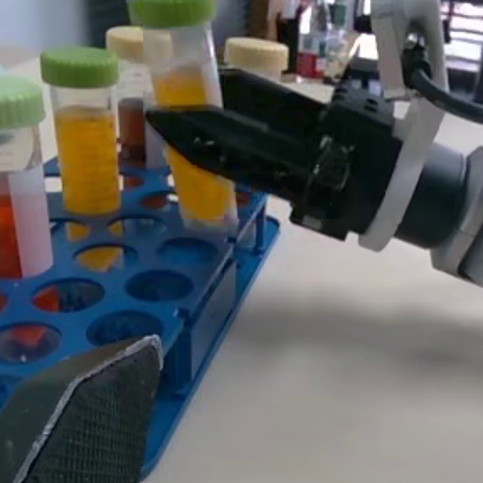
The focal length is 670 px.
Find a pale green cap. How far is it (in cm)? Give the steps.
Location: (74, 68)
Edges: (41, 67), (116, 67)
Size in pixels = 116 - 41 = 75 px
Physical size ≈ 3.2 cm
Distance = focal length · physical size / size in pixels = 670 · 3.2 / 75 = 28.6 cm
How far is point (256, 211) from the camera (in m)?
0.358
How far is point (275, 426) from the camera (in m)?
0.273
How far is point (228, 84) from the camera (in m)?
0.300
